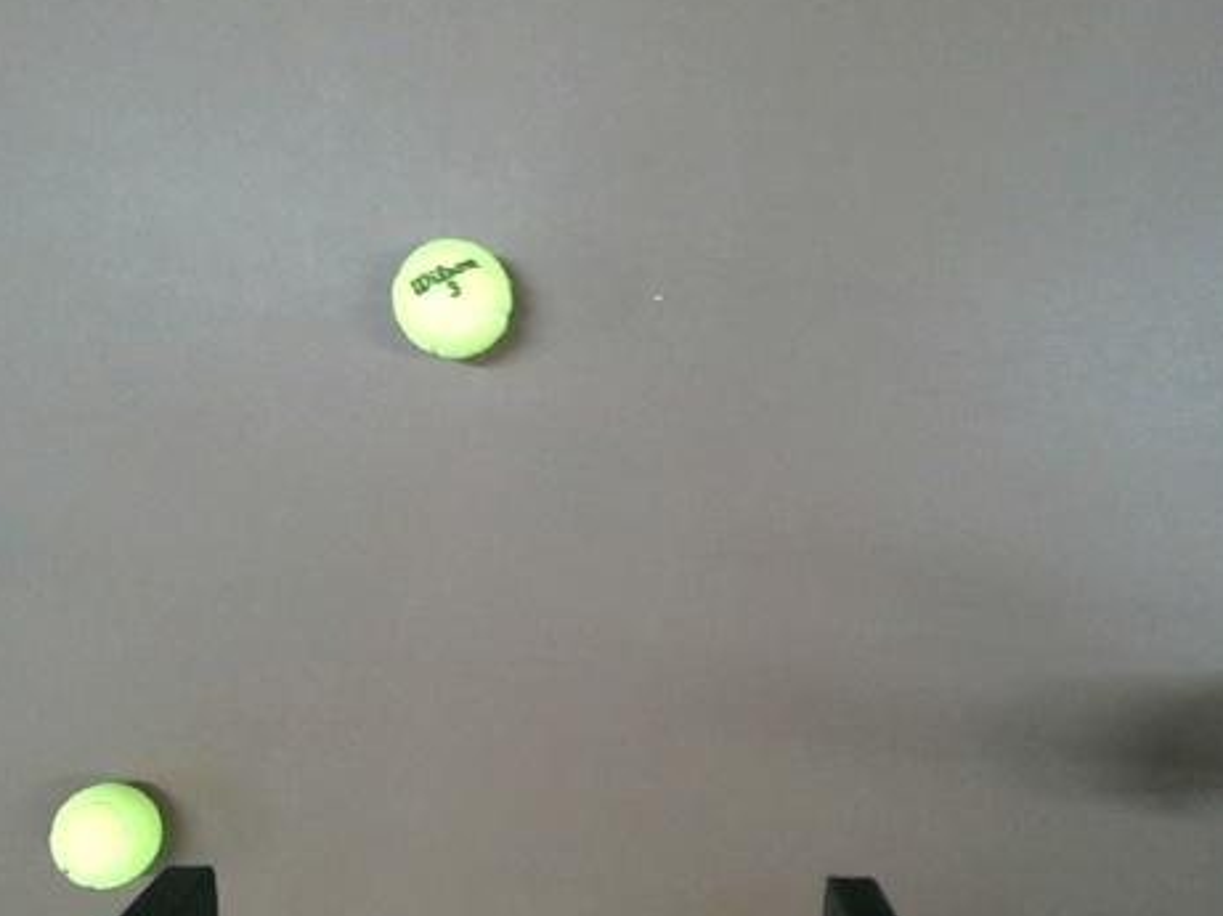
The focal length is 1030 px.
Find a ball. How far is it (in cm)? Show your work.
Pixel: (452, 296)
Endpoints: (393, 298), (510, 298)
Apparent size = 510 - 393 = 117 px
True size ≈ 6.8 cm
Distance from the camera = focal length · true size / apparent size = 1030 · 6.8 / 117 = 59.9 cm
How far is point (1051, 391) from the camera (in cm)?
63.0
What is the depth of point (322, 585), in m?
0.680
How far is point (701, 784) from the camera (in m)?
0.685
